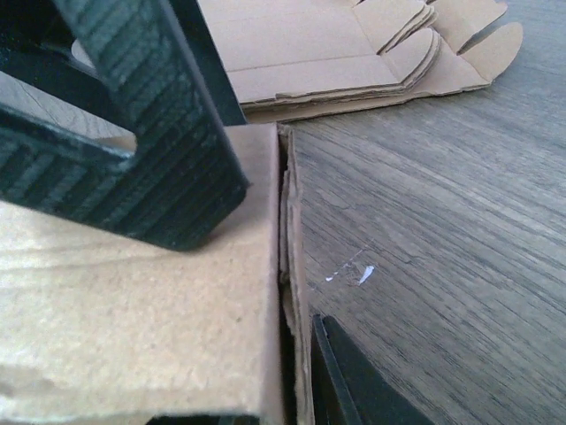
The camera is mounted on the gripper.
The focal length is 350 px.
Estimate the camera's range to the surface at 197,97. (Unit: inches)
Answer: 1.7in
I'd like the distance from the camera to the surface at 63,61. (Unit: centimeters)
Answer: 9.7cm
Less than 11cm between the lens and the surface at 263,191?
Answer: yes
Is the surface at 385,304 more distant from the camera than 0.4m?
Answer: no
